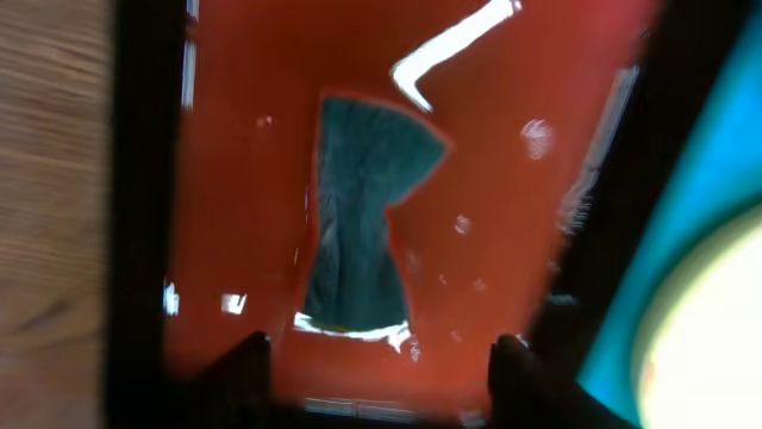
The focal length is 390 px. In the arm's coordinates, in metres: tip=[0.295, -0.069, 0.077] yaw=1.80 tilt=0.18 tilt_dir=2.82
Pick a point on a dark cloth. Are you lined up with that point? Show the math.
Dark cloth: pixel (358, 227)
Spot straight below the gripper: (366, 255)
Offset right in the picture ≈ -0.003 m
Offset up in the picture ≈ 0.012 m
Picture right, in the arm's axes = (cos(yaw), sin(yaw)) = (cos(1.80), sin(1.80)) = (-0.227, 0.974)
Picture up, in the arm's axes = (-sin(yaw), cos(yaw)) = (-0.974, -0.227)
Move = offset right · picture right + offset up · picture up = -0.003 · (-0.227, 0.974) + 0.012 · (-0.974, -0.227) = (-0.011, -0.006) m
New position = tip + move = (0.295, -0.069) + (-0.011, -0.006) = (0.284, -0.075) m
Distance to move = √((-0.011)² + (-0.006)²) = 0.013 m
Lined up (within 0.02 m)? 0.013 < 0.02, so yes
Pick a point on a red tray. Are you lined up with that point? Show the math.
Red tray: pixel (500, 240)
Spot straight below the gripper: (366, 255)
Offset right in the picture ≈ 0.060 m
Offset up in the picture ≈ -0.001 m
Picture right, in the arm's axes = (cos(yaw), sin(yaw)) = (cos(1.80), sin(1.80)) = (-0.227, 0.974)
Picture up, in the arm's axes = (-sin(yaw), cos(yaw)) = (-0.974, -0.227)
Move = offset right · picture right + offset up · picture up = 0.060 · (-0.227, 0.974) + (-0.001) · (-0.974, -0.227) = (-0.013, 0.059) m
New position = tip + move = (0.295, -0.069) + (-0.013, 0.059) = (0.282, -0.010) m
Distance to move = √((-0.013)² + 0.059²) = 0.060 m
Lined up (within 0.02 m)? 0.060 ≥ 0.02, so no
